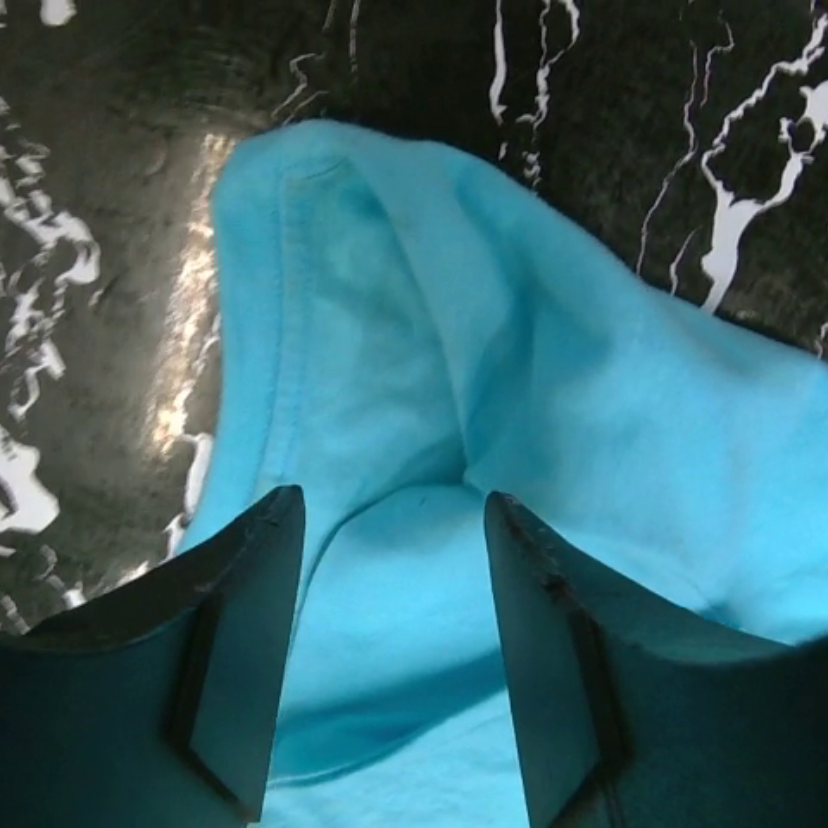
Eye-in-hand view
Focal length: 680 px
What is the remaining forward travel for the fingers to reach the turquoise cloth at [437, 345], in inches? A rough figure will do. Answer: That'd be 2 inches.
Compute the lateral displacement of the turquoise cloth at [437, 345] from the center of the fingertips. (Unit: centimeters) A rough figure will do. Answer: Probably 1 centimeter to the right.
